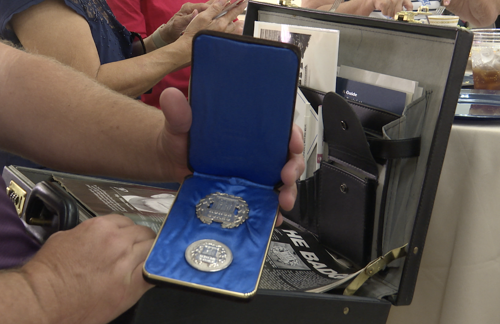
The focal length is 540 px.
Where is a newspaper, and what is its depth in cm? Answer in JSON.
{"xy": [283, 252], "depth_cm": 59.7}
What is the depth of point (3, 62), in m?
0.630
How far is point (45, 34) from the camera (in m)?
0.844
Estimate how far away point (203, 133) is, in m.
0.537
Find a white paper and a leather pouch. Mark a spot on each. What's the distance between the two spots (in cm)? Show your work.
White paper: pixel (301, 120), depth: about 66.0 cm
Leather pouch: pixel (349, 176), depth: about 58.8 cm
Gap in the image plane: about 8.0 cm
Depth gap = 66.0 - 58.8 = 7.2 cm
Distance = sqrt(gap in the image plane^2 + depth gap^2) = sqrt(8.0^2 + 7.2^2) = 10.8 cm
